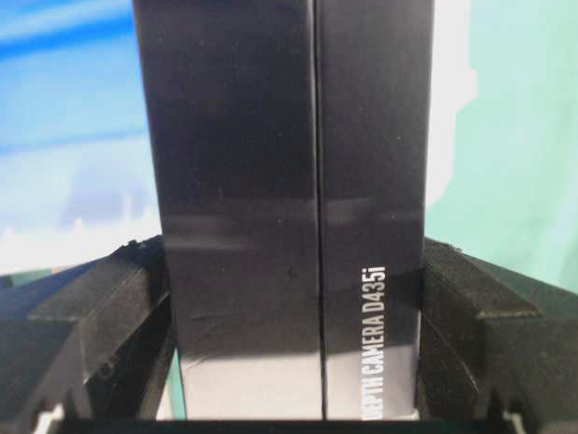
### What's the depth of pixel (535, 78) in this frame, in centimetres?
47.1 cm

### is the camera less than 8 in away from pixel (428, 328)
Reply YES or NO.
YES

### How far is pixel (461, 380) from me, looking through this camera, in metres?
0.125 m

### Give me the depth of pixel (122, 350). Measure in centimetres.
13.1 cm

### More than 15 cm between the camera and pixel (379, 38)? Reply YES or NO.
NO

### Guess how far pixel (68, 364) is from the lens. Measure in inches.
3.5 in

